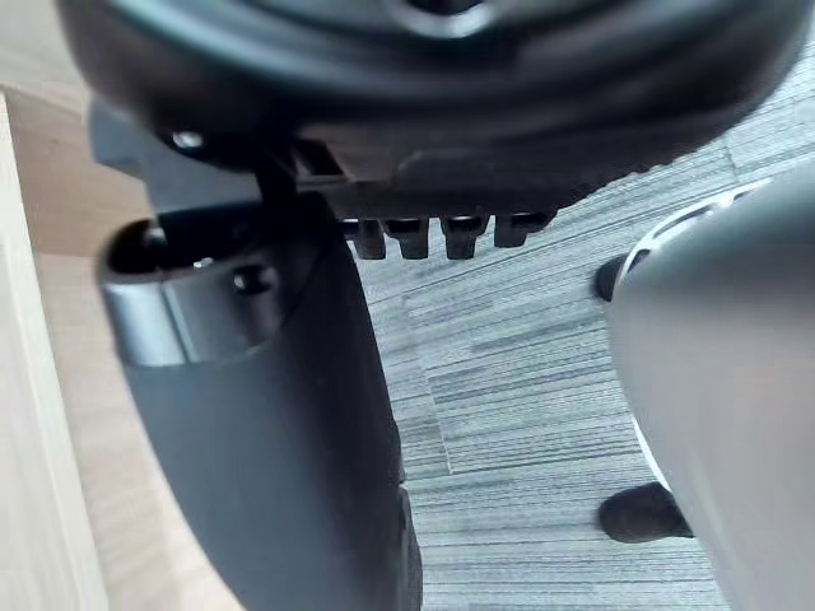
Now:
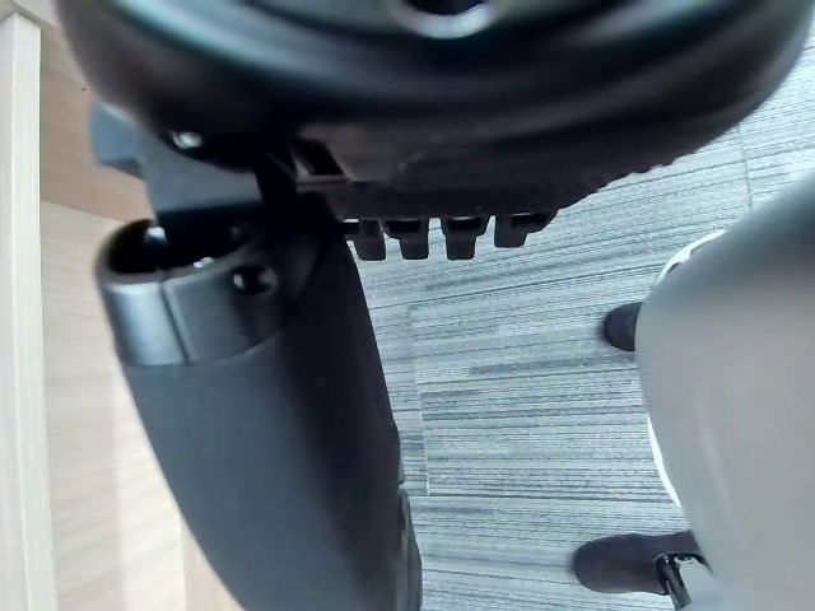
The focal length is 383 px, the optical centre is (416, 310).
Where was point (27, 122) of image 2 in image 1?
[7, 183]
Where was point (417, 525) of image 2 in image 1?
[444, 505]
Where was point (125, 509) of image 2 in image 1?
[170, 528]
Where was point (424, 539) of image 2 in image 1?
[455, 516]
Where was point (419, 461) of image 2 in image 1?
[437, 443]
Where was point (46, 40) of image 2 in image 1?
[16, 104]
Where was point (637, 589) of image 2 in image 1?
[665, 535]
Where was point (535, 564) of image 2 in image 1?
[563, 525]
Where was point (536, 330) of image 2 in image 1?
[530, 299]
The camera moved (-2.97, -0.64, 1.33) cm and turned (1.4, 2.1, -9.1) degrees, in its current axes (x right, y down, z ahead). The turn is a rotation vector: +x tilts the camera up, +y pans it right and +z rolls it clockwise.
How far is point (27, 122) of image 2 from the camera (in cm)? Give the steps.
In image 1: (7, 183)
Lens distortion: too large to triangulate
Depth by eye ≈ 27.6 cm
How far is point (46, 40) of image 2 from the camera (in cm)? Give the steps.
In image 1: (16, 104)
Lens distortion: too large to triangulate
Depth by eye ≈ 29.3 cm
